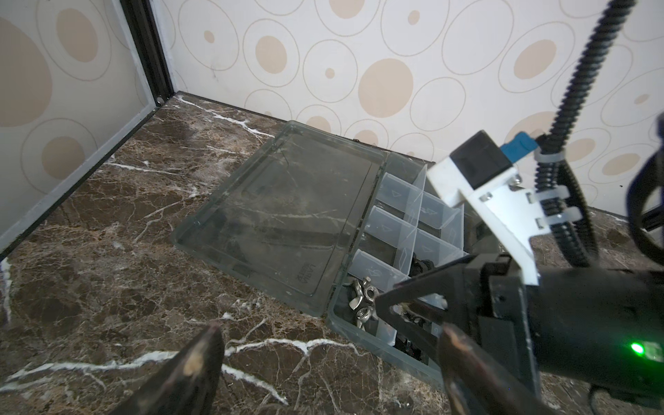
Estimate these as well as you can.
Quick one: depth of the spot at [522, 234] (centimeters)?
13.6 centimetres
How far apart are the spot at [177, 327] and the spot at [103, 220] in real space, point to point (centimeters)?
16.2 centimetres
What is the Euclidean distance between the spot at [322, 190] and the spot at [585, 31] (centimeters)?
47.7 centimetres
